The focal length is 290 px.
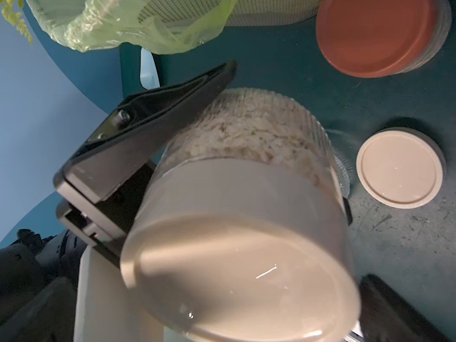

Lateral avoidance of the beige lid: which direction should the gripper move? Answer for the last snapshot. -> Left.
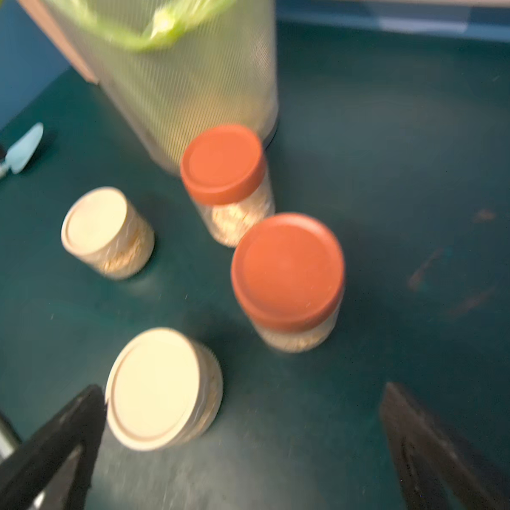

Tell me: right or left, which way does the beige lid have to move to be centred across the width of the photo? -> Right.
